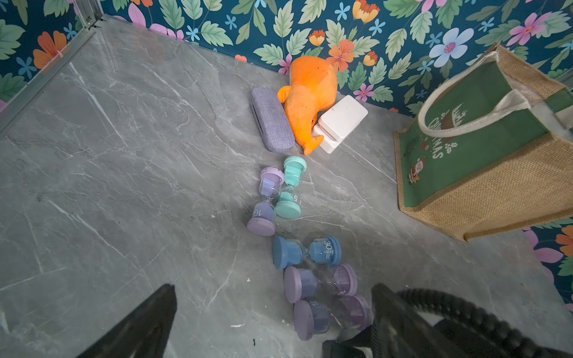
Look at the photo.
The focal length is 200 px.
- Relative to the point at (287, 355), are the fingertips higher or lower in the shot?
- Higher
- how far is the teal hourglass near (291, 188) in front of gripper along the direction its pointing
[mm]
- Approx. 268 mm
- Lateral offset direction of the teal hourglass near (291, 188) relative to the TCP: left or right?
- Right
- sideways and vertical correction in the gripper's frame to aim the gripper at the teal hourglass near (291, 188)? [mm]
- 27 mm to the right, 98 mm down
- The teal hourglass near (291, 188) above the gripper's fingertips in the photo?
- Yes
